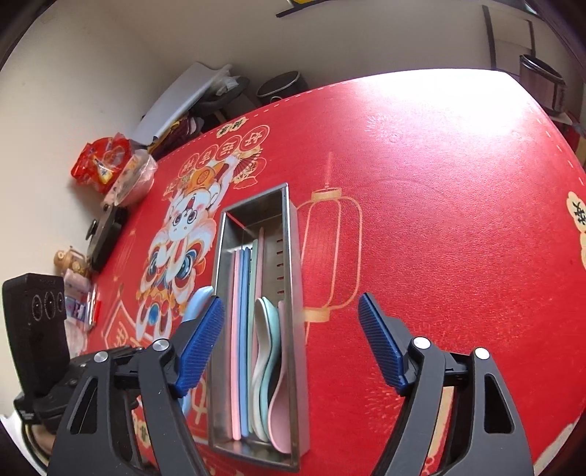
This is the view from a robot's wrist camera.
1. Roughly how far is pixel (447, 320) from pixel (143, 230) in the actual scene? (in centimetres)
Roughly 62.4 cm.
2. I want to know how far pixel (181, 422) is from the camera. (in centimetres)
Somewhere near 4.4 cm.
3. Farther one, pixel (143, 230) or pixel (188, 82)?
Pixel (188, 82) is more distant.
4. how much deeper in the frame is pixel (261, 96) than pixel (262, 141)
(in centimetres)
It's 50.3 cm farther away.
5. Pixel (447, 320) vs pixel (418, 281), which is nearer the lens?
Pixel (447, 320) is closest.
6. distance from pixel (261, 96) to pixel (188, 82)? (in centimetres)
About 42.8 cm apart.
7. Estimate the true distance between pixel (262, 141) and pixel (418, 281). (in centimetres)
My estimate is 36.3 cm.
